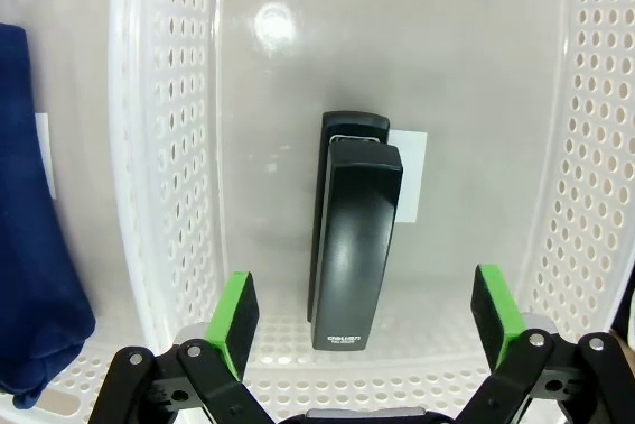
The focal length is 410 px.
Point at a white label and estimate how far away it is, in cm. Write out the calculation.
Position in the image: (411, 143)
Edges: (399, 222), (408, 131)
Size in pixels = √((408 - 399)² + (222 - 131)²) = 91 px
Physical size ≈ 5.0 cm
Depth = focal length × physical size / size in pixels = 410 × 5.0 / 91 = 22.5 cm
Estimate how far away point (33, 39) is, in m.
0.163
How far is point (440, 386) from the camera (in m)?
0.231
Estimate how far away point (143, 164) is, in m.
0.125
